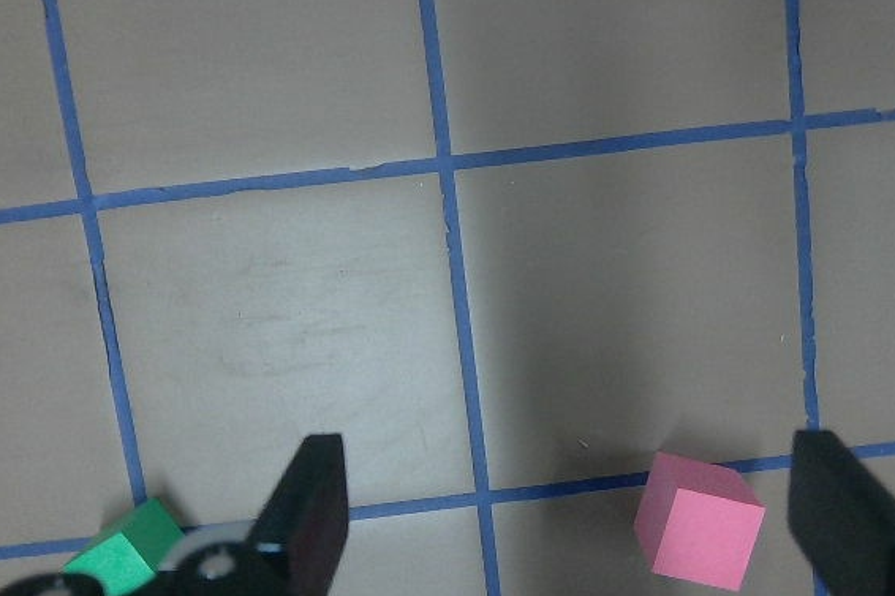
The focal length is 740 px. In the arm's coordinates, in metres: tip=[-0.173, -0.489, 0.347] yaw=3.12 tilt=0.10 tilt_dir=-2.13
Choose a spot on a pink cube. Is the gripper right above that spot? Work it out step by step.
Pink cube: pixel (699, 516)
Going straight down, the gripper lands at: (515, 265)
Gap right in the image ≈ 0.113 m
Gap up in the image ≈ -0.158 m
Image right, in the arm's axes = (cos(yaw), sin(yaw)) = (cos(3.12), sin(3.12)) = (-1.000, 0.022)
Image up, in the arm's axes = (-sin(yaw), cos(yaw)) = (-0.022, -1.000)
Move = gap right * image right + gap up * image up = 0.113 * (-1.000, 0.022) + (-0.158) * (-0.022, -1.000) = (-0.110, 0.160) m
Target = tip + move = (-0.173, -0.489) + (-0.110, 0.160) = (-0.283, -0.329) m
Length of the move = sqrt((-0.110)^2 + 0.160^2) = 0.194 m
Lined up (within 0.02 m)? 0.194 >= 0.02, so no
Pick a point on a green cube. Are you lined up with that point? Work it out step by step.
Green cube: pixel (124, 555)
Going straight down, the gripper lands at: (515, 265)
Gap right in the image ≈ -0.255 m
Gap up in the image ≈ -0.178 m
Image right, in the arm's axes = (cos(yaw), sin(yaw)) = (cos(3.12), sin(3.12)) = (-1.000, 0.022)
Image up, in the arm's axes = (-sin(yaw), cos(yaw)) = (-0.022, -1.000)
Move = gap right * image right + gap up * image up = -0.255 * (-1.000, 0.022) + (-0.178) * (-0.022, -1.000) = (0.259, 0.172) m
Target = tip + move = (-0.173, -0.489) + (0.259, 0.172) = (0.086, -0.317) m
Length of the move = sqrt(0.259^2 + 0.172^2) = 0.311 m
Lined up (within 0.02 m)? 0.311 >= 0.02, so no
